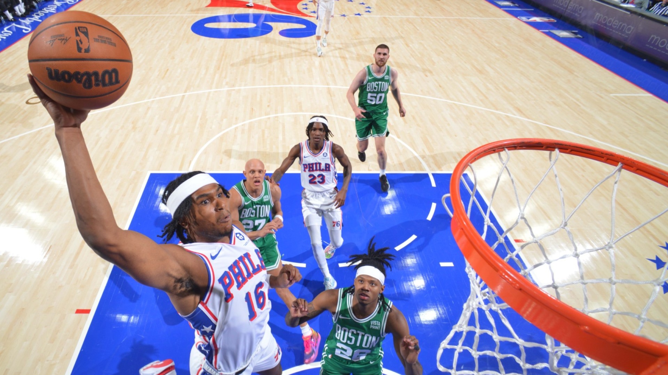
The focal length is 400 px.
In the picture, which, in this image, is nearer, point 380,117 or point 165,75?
point 380,117

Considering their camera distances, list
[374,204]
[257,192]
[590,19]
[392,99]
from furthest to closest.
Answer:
[590,19] > [392,99] > [374,204] > [257,192]

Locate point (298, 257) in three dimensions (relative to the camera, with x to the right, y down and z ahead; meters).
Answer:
(-0.43, 0.86, 4.91)

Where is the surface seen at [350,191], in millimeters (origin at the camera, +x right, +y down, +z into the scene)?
(247, 56, 6121)

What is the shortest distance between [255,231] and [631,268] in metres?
4.68

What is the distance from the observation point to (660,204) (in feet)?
20.2

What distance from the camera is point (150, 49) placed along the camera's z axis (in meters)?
10.8

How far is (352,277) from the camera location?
471 centimetres

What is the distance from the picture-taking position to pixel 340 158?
471cm

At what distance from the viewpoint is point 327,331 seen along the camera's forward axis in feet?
13.7

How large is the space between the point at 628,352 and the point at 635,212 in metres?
5.15

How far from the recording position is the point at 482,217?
18.5ft

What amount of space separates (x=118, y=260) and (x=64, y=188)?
534 centimetres

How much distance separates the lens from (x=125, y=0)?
47.8 ft

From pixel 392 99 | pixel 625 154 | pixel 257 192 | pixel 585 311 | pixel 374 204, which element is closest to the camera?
pixel 585 311

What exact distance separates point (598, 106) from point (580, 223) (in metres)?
4.71

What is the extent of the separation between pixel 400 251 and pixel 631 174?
15.0 ft

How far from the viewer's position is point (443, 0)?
1670 centimetres

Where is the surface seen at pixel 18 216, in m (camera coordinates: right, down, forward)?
(-4.22, 0.39, 5.36)

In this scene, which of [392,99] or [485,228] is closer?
[485,228]

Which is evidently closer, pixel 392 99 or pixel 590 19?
pixel 392 99

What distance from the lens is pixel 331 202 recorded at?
14.9 ft

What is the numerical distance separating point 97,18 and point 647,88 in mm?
12219
